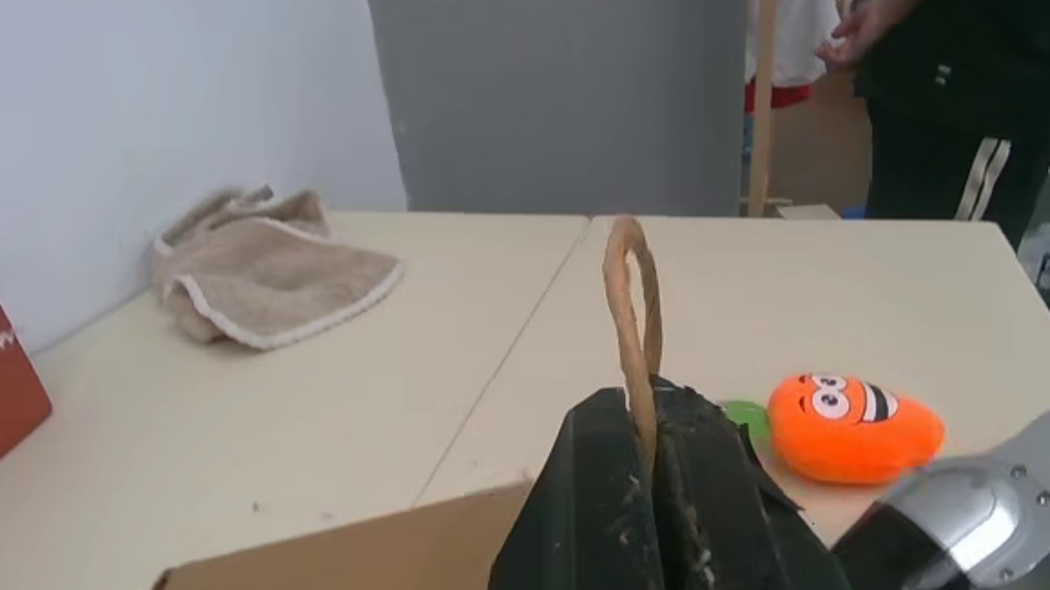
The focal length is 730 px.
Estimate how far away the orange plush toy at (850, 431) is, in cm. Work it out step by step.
Real span: about 9.3 cm
Edges: (770, 420), (941, 444)
Span in pixels = sqrt((941 - 770)^2 + (444 - 420)^2) = 173 px
Depth = focal length * real span / span in pixels = 730 * 9.3 / 173 = 39.2 cm
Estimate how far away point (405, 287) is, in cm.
70.9
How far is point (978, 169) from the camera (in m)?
1.102
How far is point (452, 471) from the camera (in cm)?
46.4
